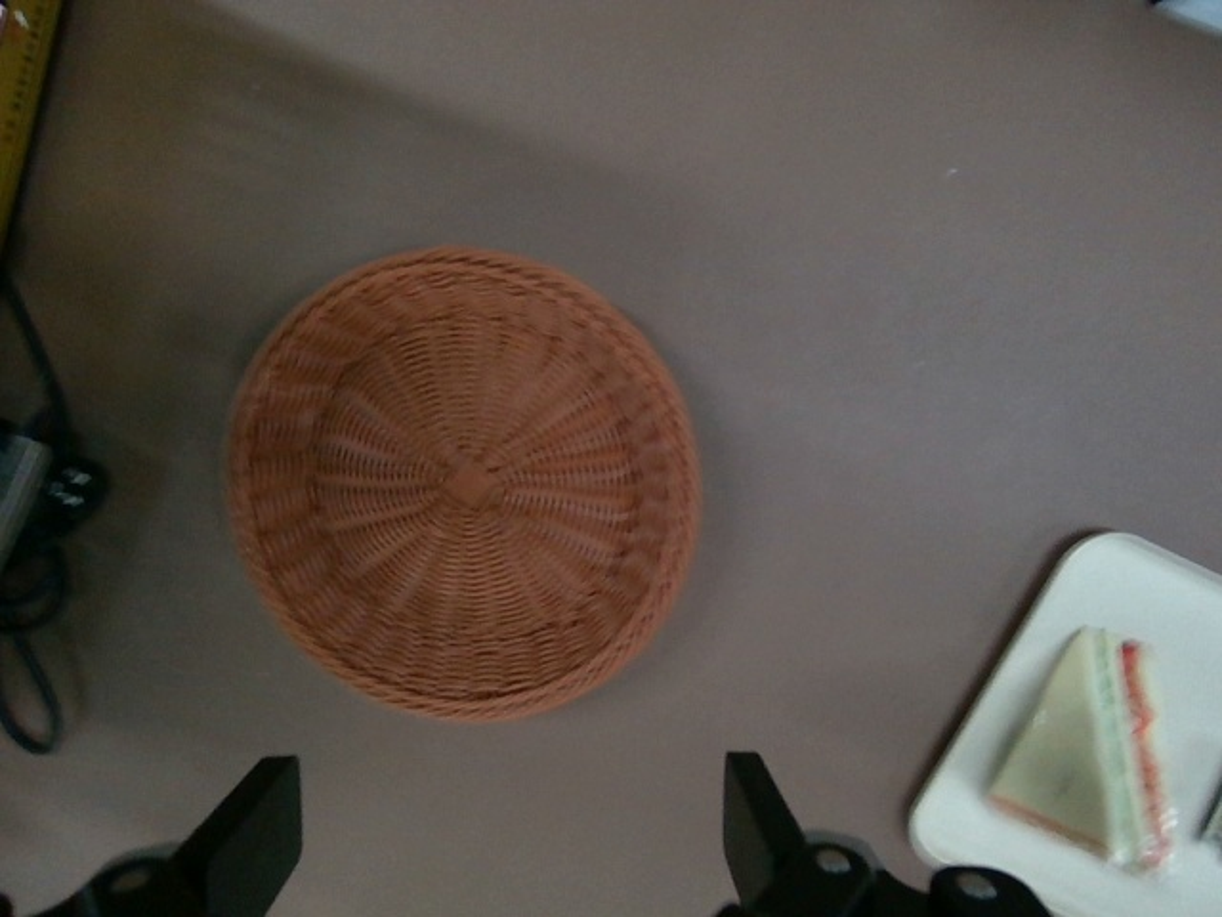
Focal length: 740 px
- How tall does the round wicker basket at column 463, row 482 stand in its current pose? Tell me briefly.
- It's 5.5 cm tall.
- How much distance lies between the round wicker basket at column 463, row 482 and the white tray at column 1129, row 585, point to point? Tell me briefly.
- roughly 45.2 cm
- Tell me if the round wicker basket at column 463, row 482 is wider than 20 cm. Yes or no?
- yes
